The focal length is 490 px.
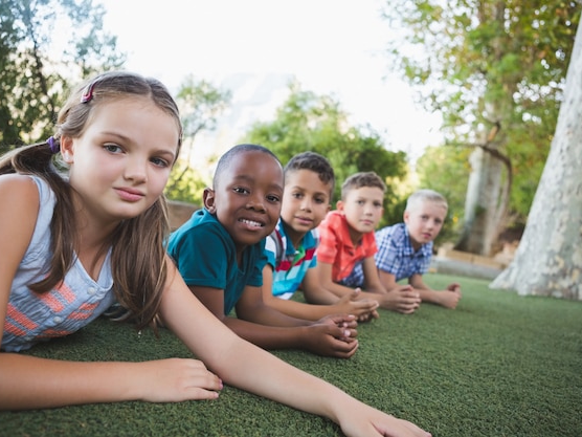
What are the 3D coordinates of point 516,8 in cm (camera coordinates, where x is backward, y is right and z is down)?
(-1202, 553, -513)

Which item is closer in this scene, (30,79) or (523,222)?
(30,79)

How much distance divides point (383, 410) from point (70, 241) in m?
1.12

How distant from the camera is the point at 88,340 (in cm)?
197

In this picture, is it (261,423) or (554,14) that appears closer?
(261,423)

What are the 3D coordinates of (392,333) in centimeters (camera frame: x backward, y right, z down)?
(-287, 60, 68)

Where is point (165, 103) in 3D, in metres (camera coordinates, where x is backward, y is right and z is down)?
(-1.57, -0.41, -0.37)

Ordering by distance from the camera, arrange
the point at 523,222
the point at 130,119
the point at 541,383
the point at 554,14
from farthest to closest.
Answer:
the point at 523,222 → the point at 554,14 → the point at 541,383 → the point at 130,119

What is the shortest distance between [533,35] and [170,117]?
11.1m

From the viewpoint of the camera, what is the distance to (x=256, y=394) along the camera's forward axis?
1.55 metres

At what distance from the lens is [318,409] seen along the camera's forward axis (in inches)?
56.1

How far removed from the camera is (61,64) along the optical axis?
3.97 metres

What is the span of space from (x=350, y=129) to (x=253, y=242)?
7794 mm

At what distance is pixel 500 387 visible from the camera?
2012mm

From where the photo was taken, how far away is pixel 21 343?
1662mm

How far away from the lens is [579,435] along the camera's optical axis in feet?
5.21

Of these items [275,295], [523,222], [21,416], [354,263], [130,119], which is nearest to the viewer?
[21,416]

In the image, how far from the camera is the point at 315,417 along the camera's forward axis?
4.69 ft

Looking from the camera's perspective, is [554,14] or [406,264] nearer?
[406,264]

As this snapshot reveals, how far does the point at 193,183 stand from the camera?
268 inches

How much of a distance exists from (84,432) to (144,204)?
0.66m

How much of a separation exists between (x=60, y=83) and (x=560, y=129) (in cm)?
636

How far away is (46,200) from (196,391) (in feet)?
2.31
